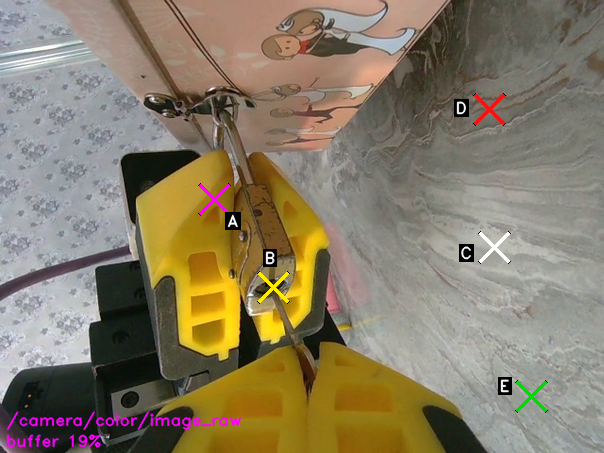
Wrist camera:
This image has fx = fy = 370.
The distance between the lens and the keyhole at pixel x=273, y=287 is 9.3 cm.
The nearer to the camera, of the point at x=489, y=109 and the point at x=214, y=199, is the point at x=214, y=199.
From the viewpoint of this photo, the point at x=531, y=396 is 14.8 cm away.
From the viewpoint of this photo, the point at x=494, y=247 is 14.7 cm away.
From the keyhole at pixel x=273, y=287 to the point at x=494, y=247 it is 10.0 cm.
